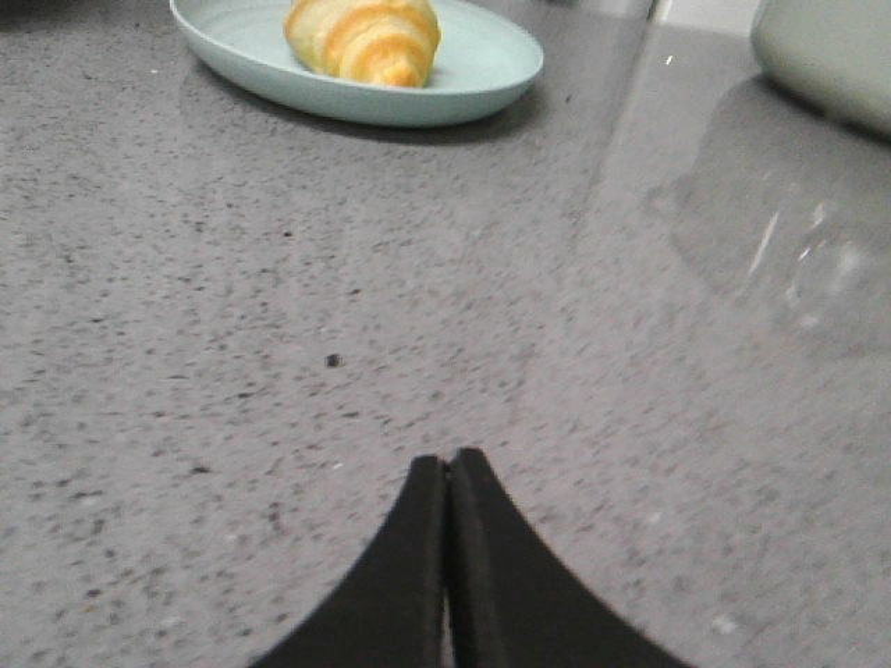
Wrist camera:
Fingertips: closer than 10 cm to the bread at (x=382, y=42)?
[a] No [b] Yes
Answer: [a]
the plate at (x=487, y=63) less than 83 cm from the end effector fingertips
[a] No [b] Yes
Answer: [b]
